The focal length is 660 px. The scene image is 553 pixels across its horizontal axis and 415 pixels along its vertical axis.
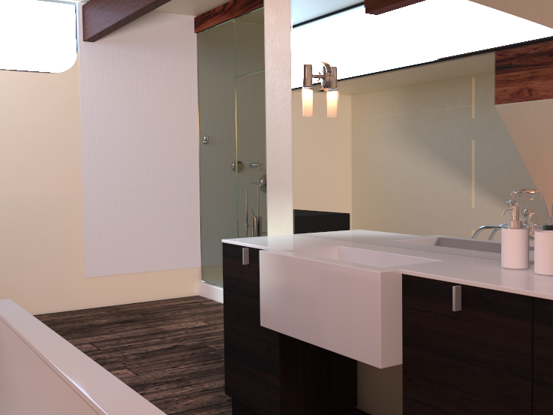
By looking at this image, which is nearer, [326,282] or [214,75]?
[326,282]

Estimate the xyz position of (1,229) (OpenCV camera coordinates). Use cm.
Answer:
(-212, 17, 507)

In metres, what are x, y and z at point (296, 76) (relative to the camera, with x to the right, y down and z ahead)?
(0.08, -0.57, 2.86)

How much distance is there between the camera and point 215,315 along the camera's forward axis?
520 cm

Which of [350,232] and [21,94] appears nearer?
[350,232]

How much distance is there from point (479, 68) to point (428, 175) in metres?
0.39

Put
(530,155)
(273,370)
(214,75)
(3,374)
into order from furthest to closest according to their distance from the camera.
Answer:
(214,75) > (273,370) > (3,374) > (530,155)

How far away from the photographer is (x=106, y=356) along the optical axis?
13.4 feet

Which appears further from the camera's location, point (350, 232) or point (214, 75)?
point (214, 75)

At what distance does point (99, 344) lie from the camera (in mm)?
4339

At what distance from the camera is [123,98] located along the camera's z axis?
557cm

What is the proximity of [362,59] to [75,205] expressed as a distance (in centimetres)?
352

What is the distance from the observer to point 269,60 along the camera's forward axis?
3055 mm

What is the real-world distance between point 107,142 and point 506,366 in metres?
4.47

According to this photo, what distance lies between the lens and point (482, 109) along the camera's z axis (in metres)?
2.05

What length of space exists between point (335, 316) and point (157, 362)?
7.32 feet

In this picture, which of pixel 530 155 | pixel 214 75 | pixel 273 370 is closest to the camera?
pixel 530 155

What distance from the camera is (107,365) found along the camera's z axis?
153 inches

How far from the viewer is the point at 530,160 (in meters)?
1.92

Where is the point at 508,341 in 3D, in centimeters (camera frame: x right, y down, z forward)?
(54, 31, 158)

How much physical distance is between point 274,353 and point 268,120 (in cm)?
114

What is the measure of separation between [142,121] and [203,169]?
681 millimetres

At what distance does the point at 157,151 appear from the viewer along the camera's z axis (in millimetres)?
5751
